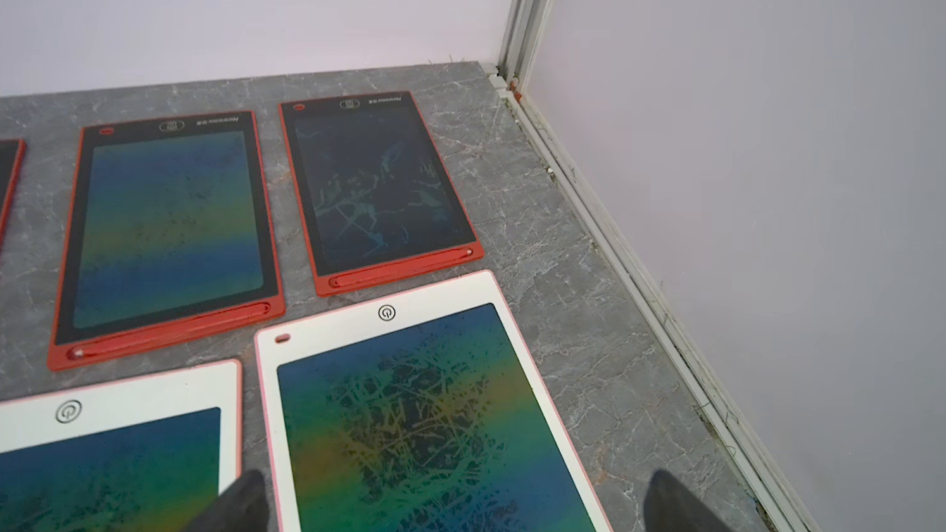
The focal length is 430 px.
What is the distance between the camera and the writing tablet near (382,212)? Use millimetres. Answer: Its depth is about 395 mm.
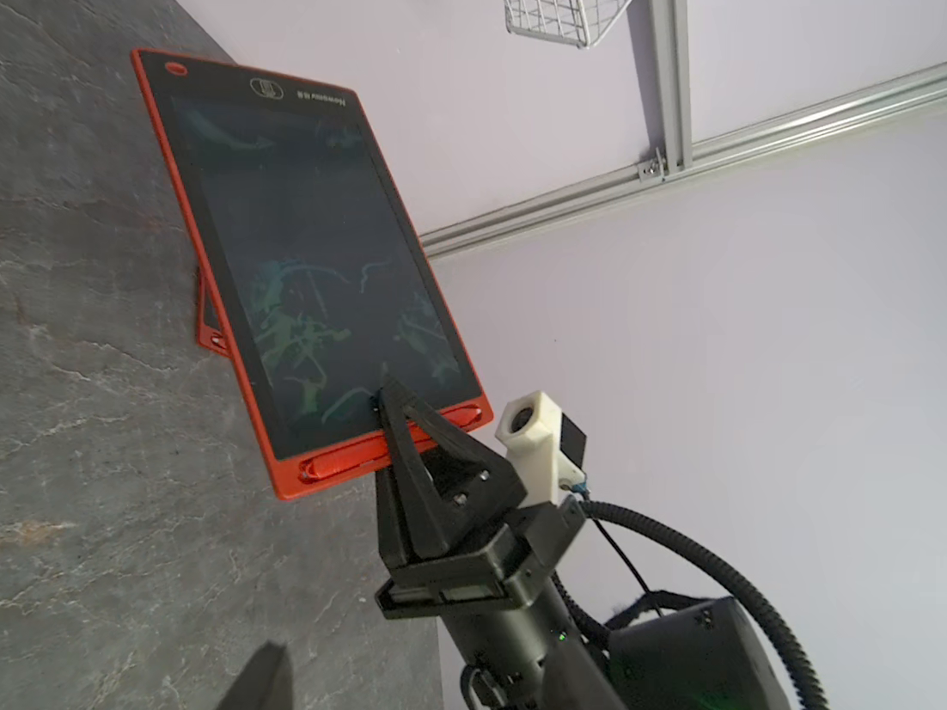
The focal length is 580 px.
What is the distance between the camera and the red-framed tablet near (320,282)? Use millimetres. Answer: Its depth is about 290 mm.
